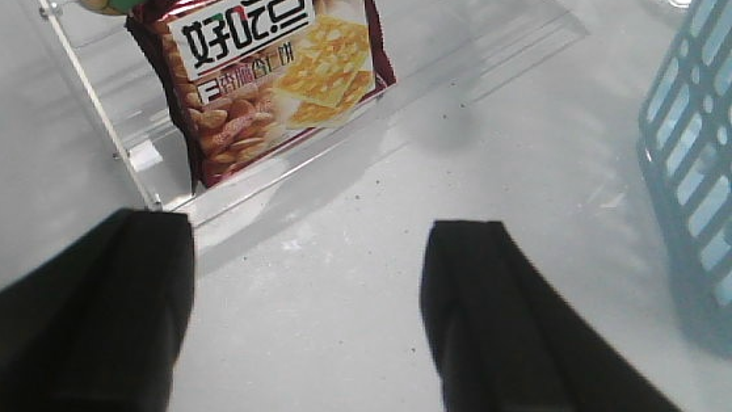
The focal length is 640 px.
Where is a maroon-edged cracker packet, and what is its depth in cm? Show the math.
Pixel: (264, 51)
Endpoints: (167, 98), (374, 6)
Apparent span = √((374 - 167)² + (98 - 6)²) = 227 px
Actual span ≈ 13.6 cm
Depth = focal length · actual span / apparent span = 640 · 13.6 / 227 = 38.3 cm
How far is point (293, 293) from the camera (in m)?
0.362
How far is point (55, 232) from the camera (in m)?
0.386
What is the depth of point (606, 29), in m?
0.482
